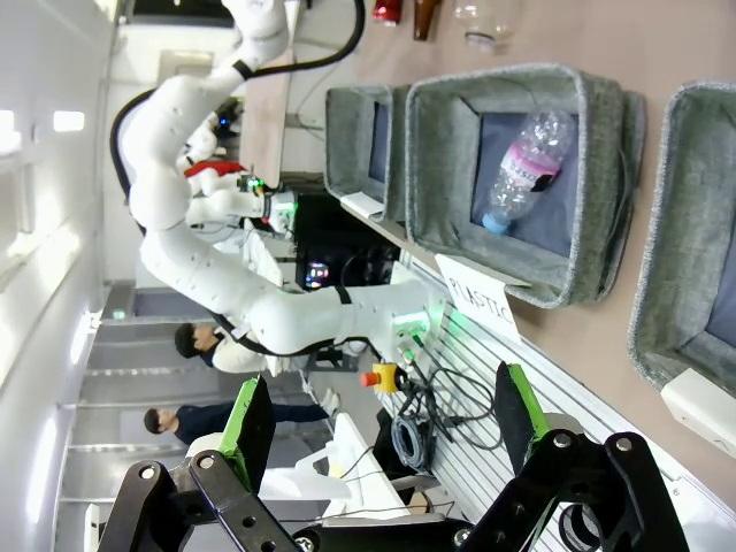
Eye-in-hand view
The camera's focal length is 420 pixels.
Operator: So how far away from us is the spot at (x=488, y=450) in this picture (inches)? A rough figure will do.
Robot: 30 inches
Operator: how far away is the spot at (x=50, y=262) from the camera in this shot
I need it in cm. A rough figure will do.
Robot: 305 centimeters
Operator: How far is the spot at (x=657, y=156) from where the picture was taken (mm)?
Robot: 321 millimeters
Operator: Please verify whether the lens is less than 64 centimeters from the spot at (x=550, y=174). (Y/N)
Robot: Y
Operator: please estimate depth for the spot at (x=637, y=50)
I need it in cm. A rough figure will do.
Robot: 32 centimeters
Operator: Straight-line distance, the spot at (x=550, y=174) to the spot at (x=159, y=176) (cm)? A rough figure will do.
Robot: 54 centimeters
